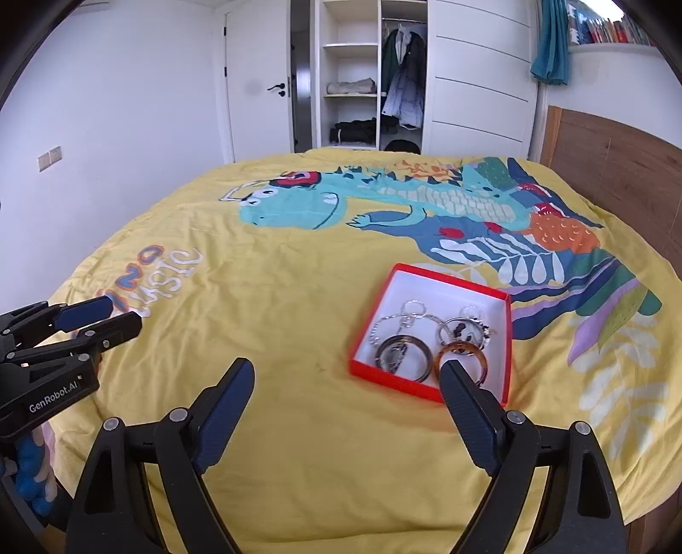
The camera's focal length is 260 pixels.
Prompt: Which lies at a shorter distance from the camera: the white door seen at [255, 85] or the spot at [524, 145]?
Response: the spot at [524, 145]

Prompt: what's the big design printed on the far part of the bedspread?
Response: it's a cartoon dinosaur in turquoise, with colourful leaves and stripes around it.

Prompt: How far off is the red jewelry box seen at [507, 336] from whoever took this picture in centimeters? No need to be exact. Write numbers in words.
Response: thirty-three centimetres

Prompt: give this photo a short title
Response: jewelry tray on a bed

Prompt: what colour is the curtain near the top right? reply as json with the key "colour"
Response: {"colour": "teal"}

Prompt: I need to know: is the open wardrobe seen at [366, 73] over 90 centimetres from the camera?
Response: yes

